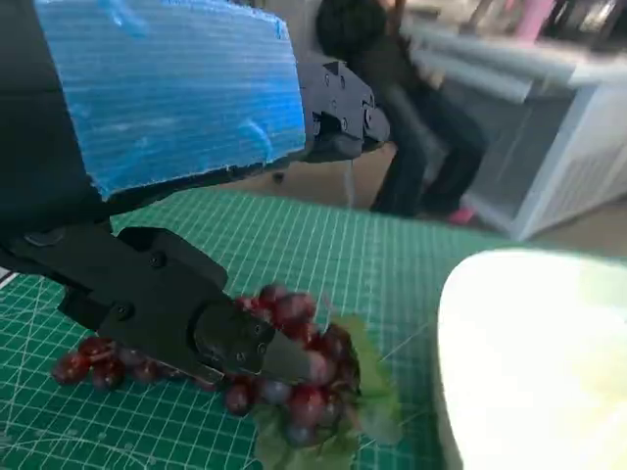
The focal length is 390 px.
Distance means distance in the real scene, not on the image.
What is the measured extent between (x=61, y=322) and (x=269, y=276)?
5.83 inches

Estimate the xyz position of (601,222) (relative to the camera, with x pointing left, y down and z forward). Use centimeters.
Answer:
(-153.3, -7.7, 201.9)

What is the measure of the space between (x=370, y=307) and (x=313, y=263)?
2.54 inches

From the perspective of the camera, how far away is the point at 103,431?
20.3 centimetres

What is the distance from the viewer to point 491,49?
1.43 meters

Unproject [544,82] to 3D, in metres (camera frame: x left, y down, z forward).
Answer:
(-0.776, -0.517, 1.272)

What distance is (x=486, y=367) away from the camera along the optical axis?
0.26 metres

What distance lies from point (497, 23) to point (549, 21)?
0.27m

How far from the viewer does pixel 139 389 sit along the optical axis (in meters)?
0.22

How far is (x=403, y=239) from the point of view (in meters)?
0.38

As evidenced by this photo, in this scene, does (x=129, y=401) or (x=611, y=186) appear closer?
(x=129, y=401)

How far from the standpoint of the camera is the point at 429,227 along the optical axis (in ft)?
1.32

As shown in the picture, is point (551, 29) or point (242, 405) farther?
point (551, 29)

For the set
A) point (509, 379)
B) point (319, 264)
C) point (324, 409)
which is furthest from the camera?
point (319, 264)

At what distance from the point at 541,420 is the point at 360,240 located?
0.653ft

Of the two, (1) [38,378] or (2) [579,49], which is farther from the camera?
(2) [579,49]

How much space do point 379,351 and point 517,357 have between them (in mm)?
97

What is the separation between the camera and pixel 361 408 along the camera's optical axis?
210 millimetres

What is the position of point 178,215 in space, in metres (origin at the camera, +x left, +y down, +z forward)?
(0.128, -0.021, 0.368)

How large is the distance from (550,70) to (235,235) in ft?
4.48

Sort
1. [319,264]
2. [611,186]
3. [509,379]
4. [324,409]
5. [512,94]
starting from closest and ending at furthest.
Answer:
[324,409] < [509,379] < [319,264] < [512,94] < [611,186]

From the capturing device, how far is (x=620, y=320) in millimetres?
285

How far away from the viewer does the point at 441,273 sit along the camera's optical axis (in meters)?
0.34
